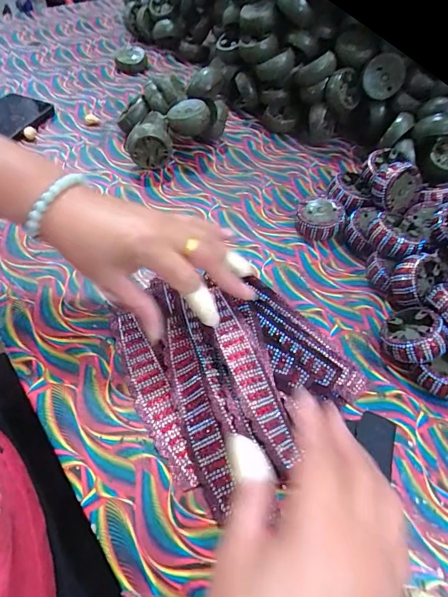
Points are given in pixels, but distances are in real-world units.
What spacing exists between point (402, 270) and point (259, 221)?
0.162m

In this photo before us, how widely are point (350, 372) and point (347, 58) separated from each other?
422mm

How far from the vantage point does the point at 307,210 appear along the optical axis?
423 millimetres

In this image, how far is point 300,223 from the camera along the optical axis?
0.420 meters

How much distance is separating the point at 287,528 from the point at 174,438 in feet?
0.470

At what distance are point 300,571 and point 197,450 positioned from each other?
14.1 cm

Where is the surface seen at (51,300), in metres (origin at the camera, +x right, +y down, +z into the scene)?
(-0.162, 0.002, 0.352)

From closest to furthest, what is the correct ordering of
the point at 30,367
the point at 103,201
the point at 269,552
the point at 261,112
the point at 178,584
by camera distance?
the point at 269,552, the point at 178,584, the point at 103,201, the point at 30,367, the point at 261,112

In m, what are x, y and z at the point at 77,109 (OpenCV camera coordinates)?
(-0.215, -0.279, 0.552)

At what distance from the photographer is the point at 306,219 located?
1.370 ft

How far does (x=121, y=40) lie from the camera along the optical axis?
0.725 metres

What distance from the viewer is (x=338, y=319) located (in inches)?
14.17

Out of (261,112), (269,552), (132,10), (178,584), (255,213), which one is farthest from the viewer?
(132,10)

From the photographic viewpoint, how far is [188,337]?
315mm

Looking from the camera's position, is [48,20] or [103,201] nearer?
[103,201]

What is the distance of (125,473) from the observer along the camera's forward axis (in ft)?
0.881

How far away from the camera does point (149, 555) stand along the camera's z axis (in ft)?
0.793

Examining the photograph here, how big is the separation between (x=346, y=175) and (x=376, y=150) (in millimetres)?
49

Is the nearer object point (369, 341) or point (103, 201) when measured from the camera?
point (103, 201)

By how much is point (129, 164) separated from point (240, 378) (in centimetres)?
32.6

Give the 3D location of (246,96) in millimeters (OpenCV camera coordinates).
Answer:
(34, -308, 573)

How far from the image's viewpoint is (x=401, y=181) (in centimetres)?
40.8
